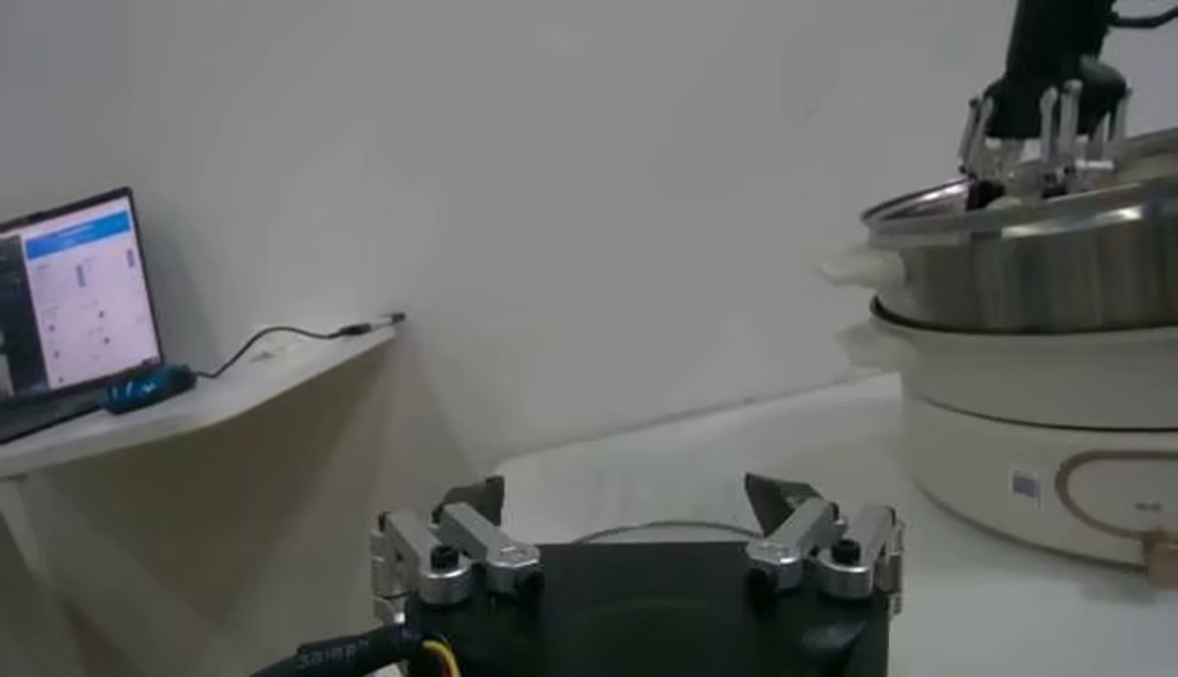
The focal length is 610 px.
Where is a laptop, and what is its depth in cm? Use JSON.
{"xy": [80, 332], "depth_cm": 79.8}
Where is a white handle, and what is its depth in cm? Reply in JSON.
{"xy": [866, 267], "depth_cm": 41.4}
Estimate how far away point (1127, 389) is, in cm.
30.9
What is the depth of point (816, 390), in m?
0.742
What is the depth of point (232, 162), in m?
0.781
